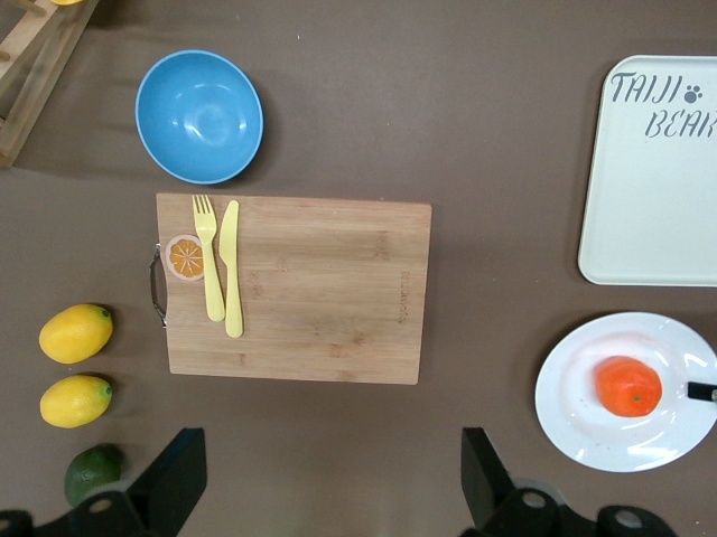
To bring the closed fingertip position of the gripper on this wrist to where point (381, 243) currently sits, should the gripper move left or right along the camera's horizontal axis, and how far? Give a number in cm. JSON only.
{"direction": "right", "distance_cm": 3.4}

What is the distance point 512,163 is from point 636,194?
0.16 m

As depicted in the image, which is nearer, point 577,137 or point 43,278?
point 577,137

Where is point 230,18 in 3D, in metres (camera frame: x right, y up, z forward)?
(-0.146, 0.282, 0.476)

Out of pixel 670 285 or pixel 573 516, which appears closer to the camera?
pixel 573 516

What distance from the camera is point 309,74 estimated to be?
1.608ft

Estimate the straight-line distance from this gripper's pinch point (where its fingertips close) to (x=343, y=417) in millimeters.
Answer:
455

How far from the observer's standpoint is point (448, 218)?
53.2 cm

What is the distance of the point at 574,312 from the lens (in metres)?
0.56

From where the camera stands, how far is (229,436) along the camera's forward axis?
23.82 inches

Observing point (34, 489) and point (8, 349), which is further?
point (34, 489)

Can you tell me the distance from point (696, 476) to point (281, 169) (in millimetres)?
720

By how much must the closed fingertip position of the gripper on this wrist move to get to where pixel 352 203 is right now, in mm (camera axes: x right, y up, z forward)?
(-1, 145, 349)

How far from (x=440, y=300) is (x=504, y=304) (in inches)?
3.28

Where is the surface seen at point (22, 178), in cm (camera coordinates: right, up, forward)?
(-40.8, 11.4, 51.7)

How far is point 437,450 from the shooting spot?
0.61 meters

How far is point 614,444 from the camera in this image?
0.61 m

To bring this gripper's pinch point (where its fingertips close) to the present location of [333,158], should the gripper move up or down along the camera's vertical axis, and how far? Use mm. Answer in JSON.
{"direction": "up", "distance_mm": 198}

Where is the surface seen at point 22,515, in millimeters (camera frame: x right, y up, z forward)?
(-79, -56, 101)

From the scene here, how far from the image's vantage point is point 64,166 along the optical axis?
51.4cm

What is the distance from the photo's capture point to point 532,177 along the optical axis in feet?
1.70

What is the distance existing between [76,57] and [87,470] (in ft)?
1.67

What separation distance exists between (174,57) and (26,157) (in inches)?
9.23

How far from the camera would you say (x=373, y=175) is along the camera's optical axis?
51.8cm

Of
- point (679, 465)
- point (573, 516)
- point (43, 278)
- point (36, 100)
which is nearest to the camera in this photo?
point (573, 516)

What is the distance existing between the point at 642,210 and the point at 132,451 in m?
0.75

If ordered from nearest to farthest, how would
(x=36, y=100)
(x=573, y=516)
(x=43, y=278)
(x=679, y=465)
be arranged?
1. (x=573, y=516)
2. (x=36, y=100)
3. (x=43, y=278)
4. (x=679, y=465)
